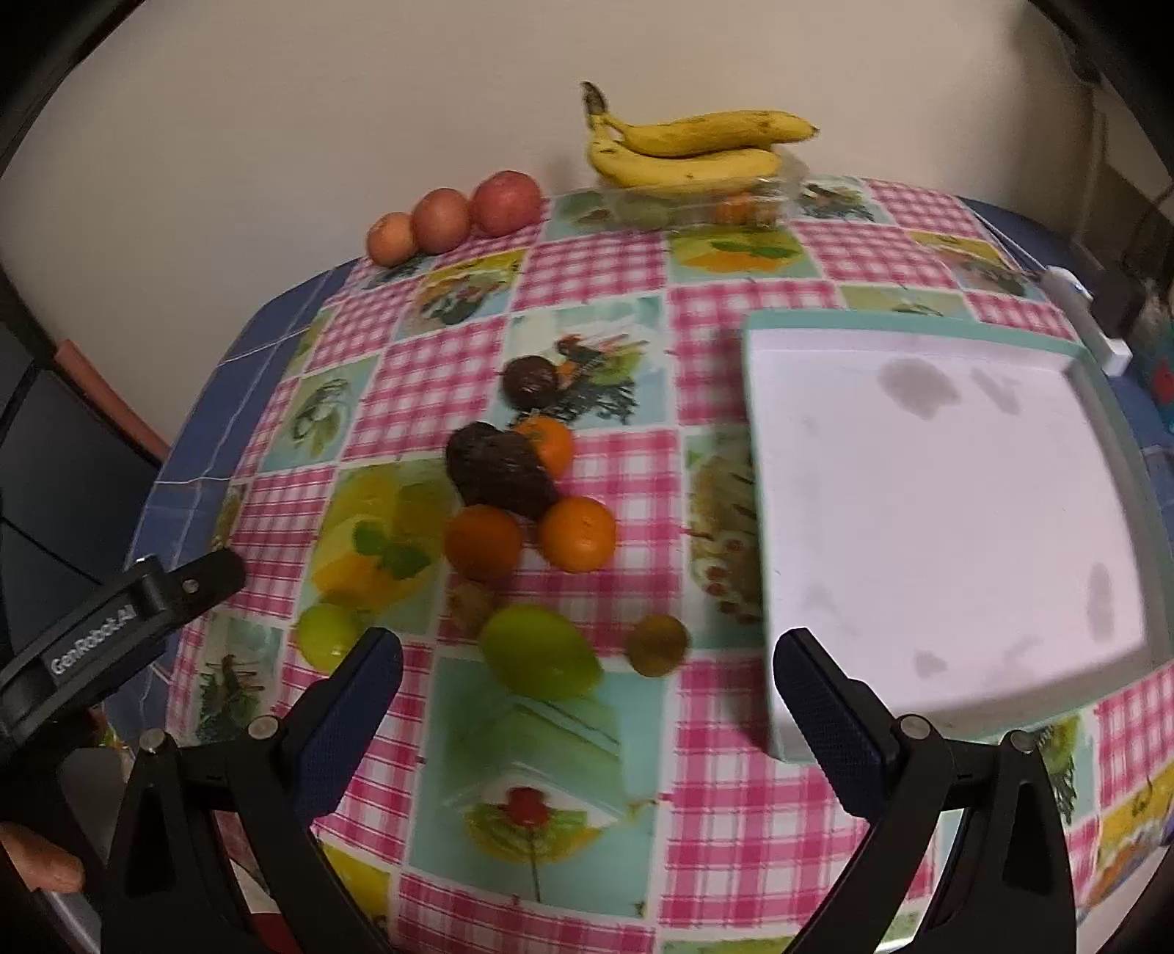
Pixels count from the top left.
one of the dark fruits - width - 0.04 metres.
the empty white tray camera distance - 0.18 metres.
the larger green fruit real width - 0.05 metres.
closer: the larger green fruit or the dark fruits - The larger green fruit.
